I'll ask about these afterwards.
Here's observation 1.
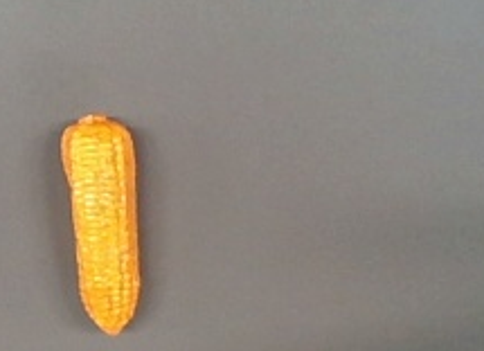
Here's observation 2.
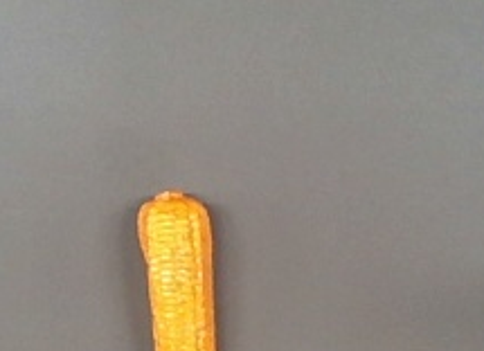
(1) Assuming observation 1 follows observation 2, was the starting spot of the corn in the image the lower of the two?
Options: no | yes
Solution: yes
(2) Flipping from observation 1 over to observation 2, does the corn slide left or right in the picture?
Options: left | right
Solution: right
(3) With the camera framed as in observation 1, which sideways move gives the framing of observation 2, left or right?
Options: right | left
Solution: left
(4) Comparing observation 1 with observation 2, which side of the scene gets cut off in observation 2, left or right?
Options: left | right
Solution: right
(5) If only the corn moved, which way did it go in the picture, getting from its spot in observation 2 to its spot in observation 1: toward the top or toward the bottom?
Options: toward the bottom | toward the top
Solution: toward the top
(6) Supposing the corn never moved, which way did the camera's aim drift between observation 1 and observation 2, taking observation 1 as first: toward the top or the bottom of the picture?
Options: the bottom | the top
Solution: the top
